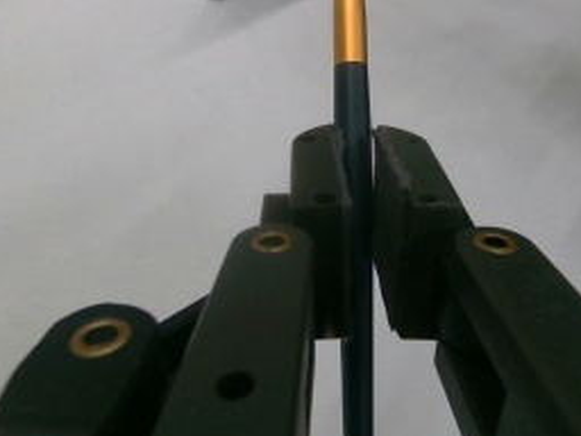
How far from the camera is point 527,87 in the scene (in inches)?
13.11

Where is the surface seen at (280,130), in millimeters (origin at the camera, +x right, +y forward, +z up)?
(-5, 267, 47)

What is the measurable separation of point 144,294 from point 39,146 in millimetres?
91

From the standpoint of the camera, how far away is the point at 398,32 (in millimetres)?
341

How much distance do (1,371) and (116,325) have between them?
0.472 ft

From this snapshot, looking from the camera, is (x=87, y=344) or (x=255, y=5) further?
(x=255, y=5)

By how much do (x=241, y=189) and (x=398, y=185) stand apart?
0.157m

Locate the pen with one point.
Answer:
(350, 12)

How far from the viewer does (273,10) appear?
1.078 feet

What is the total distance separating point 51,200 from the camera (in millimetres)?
220

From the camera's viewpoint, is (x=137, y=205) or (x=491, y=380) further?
(x=137, y=205)

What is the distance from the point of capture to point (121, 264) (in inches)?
8.23

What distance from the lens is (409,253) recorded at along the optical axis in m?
0.085

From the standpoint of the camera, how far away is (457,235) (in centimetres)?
8.1

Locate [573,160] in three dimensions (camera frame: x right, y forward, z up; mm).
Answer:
(179, 298, 37)

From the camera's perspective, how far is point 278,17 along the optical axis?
325mm

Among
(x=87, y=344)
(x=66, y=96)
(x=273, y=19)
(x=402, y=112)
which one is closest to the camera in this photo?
(x=87, y=344)

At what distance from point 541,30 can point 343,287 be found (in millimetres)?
389
